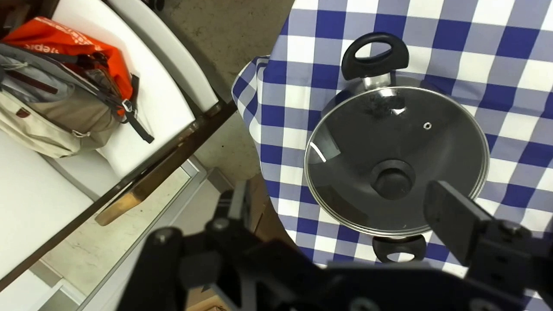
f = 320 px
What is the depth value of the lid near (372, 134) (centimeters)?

44.1 cm.

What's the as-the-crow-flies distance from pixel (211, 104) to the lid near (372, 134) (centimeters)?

62.9 cm.

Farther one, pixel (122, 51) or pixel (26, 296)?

Pixel (26, 296).

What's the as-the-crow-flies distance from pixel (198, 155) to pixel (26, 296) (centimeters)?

167.4 cm.

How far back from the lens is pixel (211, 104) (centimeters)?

96.0 cm.

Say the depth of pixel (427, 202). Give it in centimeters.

16.1 cm.

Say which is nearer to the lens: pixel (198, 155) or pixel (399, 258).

Pixel (399, 258).

